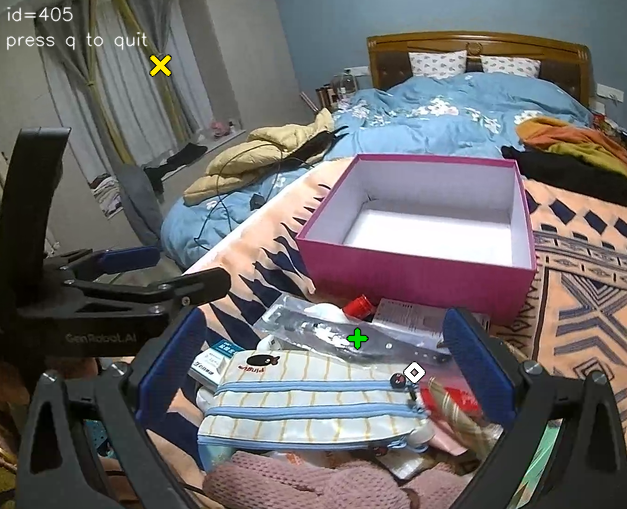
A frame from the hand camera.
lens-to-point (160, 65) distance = 71.0 inches
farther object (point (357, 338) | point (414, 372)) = point (357, 338)
